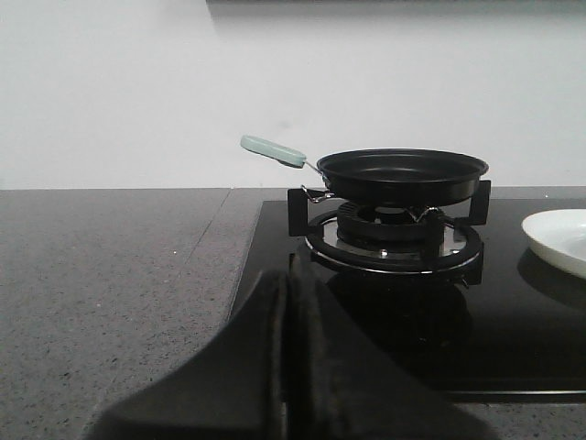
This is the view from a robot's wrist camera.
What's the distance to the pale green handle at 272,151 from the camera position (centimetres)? Depth: 39.6 centimetres.
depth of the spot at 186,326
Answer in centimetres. I'd say 32.6 centimetres.
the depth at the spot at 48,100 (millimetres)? About 696 millimetres from the camera.
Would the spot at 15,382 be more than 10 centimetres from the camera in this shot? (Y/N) Y.
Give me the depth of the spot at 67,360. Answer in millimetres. The spot at 67,360 sits about 289 millimetres away.
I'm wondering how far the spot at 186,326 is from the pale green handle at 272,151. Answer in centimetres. Around 16.2 centimetres, point to point.
